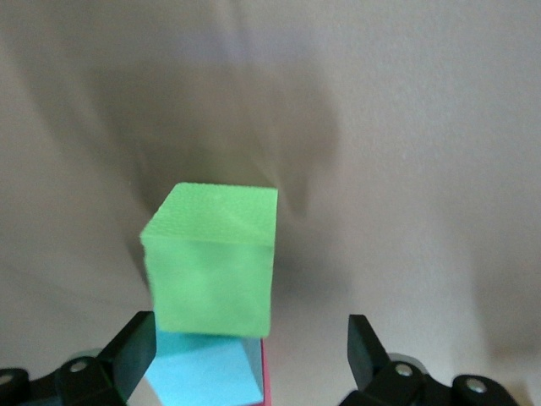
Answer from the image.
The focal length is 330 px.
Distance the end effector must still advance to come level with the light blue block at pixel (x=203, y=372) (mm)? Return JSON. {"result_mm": 21}
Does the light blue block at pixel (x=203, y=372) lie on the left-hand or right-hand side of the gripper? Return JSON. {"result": "left"}
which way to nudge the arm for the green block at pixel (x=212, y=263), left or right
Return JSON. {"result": "left"}
